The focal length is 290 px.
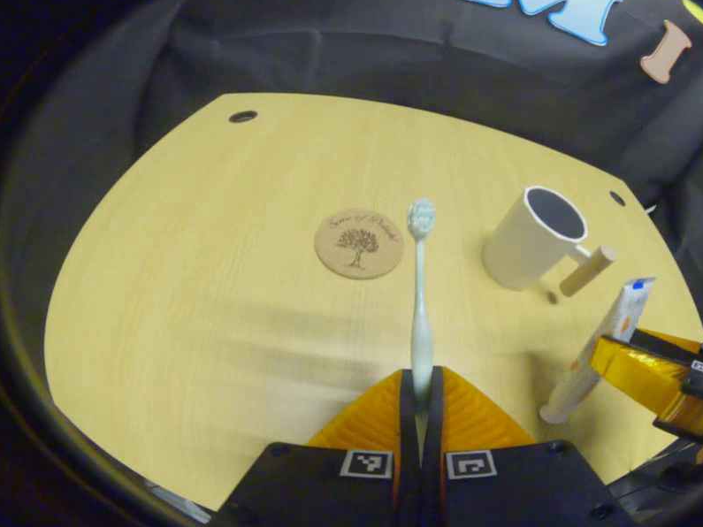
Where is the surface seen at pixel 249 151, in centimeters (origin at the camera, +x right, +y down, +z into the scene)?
(-17.4, -19.6, 40.0)

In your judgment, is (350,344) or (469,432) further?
(350,344)

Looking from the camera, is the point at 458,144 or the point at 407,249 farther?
the point at 458,144

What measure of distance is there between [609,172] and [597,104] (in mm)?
293

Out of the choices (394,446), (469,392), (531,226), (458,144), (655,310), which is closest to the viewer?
(394,446)

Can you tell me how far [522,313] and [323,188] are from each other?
29.3cm

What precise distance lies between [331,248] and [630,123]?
969 millimetres

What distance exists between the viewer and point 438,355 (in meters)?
0.225

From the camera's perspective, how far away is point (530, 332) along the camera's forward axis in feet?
0.780

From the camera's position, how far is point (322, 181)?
35.9 centimetres

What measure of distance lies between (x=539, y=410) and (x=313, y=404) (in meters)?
0.202

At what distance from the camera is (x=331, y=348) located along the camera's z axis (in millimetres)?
225

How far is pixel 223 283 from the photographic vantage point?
0.835 ft

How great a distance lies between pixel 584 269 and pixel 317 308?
0.263 m

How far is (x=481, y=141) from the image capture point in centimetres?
49.3

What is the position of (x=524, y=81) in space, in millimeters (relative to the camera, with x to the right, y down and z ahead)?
(414, -554, 482)

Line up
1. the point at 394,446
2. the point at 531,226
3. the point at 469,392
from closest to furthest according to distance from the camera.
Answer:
the point at 394,446, the point at 469,392, the point at 531,226

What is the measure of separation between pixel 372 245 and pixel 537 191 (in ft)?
0.609

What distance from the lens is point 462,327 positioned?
242mm

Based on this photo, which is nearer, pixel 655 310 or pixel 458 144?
pixel 655 310

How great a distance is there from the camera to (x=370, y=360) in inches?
8.66

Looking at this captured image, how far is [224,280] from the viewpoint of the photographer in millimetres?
256

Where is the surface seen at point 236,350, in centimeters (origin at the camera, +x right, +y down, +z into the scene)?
(-10.2, 8.2, 21.5)
